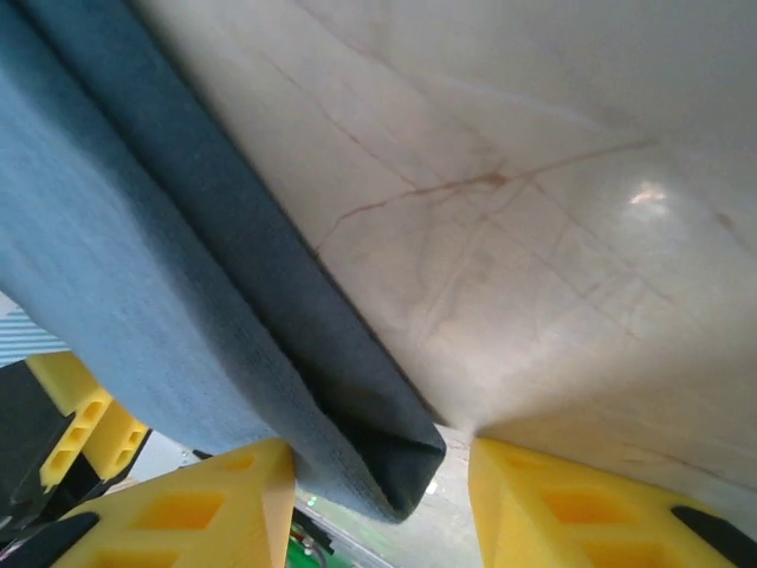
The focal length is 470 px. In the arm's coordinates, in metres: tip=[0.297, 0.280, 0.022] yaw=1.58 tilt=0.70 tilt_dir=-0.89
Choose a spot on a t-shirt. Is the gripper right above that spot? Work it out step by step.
T-shirt: at (131, 237)
Going straight down, the gripper lands at: (380, 460)
Error right in the picture ≈ -0.043 m
Error up in the picture ≈ 0.044 m
Picture right, in the arm's axes = (cos(yaw), sin(yaw)) = (cos(1.58), sin(1.58)) = (-0.009, 1.000)
Picture up, in the arm's axes = (-sin(yaw), cos(yaw)) = (-1.000, -0.009)
Move = error right × picture right + error up × picture up = -0.043 × (-0.009, 1.000) + 0.044 × (-1.000, -0.009) = (-0.044, -0.043) m
New position = tip + move = (0.297, 0.280) + (-0.044, -0.043) = (0.253, 0.237) m
Length of the move = √((-0.044)² + (-0.043)²) = 0.062 m
Lined up (within 0.02 m)? 0.062 ≥ 0.02, so no
